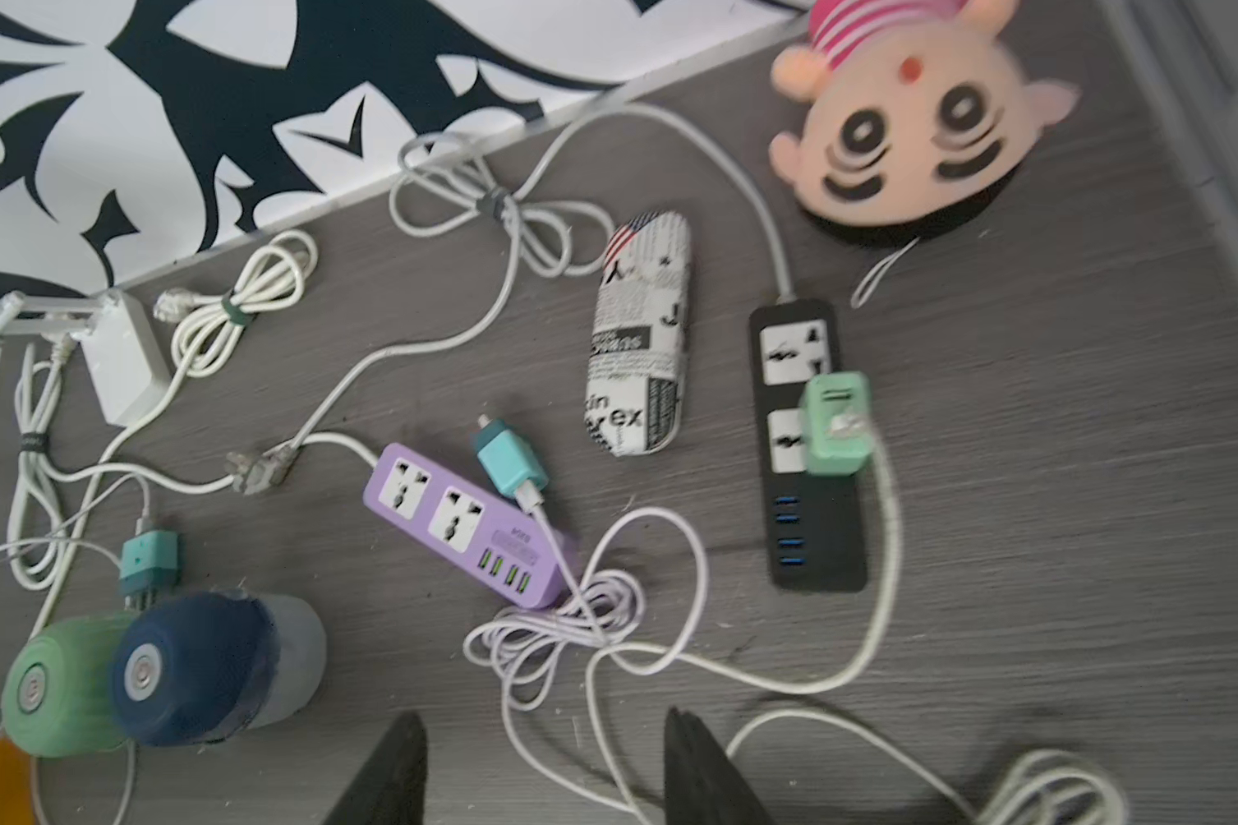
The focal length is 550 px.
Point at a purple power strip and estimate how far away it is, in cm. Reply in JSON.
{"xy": [476, 530], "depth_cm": 37.0}
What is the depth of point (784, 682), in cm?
31.1
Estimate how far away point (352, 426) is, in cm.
47.4
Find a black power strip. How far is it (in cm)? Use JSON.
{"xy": [810, 509], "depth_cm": 30.1}
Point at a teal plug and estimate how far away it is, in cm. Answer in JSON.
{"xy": [503, 451], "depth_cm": 36.6}
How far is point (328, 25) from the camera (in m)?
0.433
